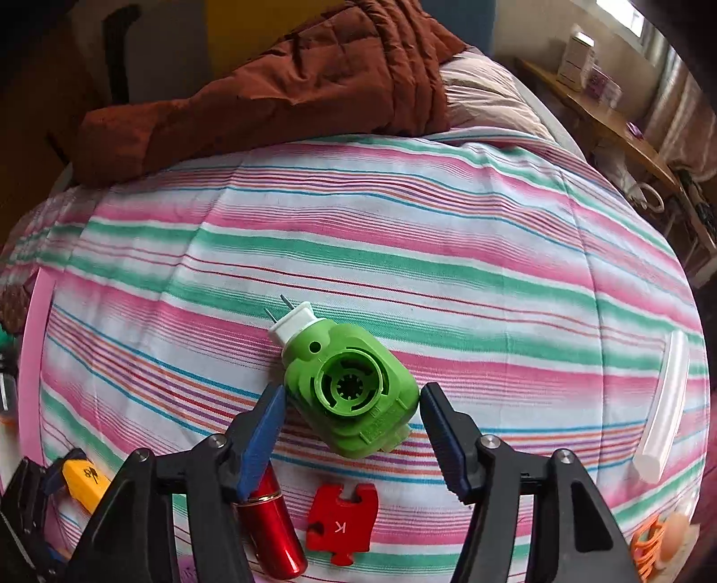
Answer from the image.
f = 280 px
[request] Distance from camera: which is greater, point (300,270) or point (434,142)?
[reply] Point (434,142) is more distant.
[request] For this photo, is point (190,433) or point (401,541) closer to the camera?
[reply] That's point (401,541).
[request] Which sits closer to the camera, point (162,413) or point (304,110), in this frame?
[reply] Closer: point (162,413)
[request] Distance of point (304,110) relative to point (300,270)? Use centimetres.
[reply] Estimated: 15.6 cm.
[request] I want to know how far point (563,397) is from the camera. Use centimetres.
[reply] Around 13.5 cm.
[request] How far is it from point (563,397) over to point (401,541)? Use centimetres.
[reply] Somewhere around 13.3 cm.
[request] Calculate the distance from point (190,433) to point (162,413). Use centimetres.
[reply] About 2.5 cm apart.
